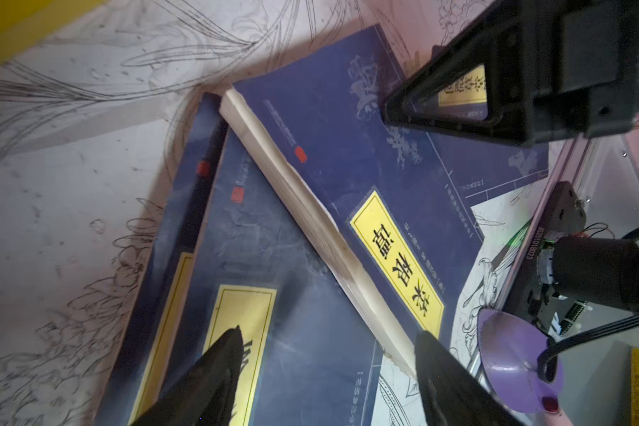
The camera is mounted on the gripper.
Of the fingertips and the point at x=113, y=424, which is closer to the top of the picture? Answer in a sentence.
The fingertips are nearer the top of the picture than the point at x=113, y=424.
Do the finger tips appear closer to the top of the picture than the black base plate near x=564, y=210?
No.
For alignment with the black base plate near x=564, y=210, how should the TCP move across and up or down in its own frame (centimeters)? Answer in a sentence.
The alignment correction needed for the black base plate near x=564, y=210 in gripper coordinates is 29.3 cm to the right and 4.5 cm down.
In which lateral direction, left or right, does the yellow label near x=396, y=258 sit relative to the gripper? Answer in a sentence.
Compared with the jaws, the yellow label near x=396, y=258 is off to the right.
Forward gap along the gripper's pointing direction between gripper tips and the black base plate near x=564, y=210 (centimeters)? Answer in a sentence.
The approach-axis offset between the TCP and the black base plate near x=564, y=210 is 19.4 cm.
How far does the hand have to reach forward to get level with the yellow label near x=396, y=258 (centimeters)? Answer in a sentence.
Projected onto the approach axis, the distance from the fingertips to the yellow label near x=396, y=258 comes to 6.0 cm.
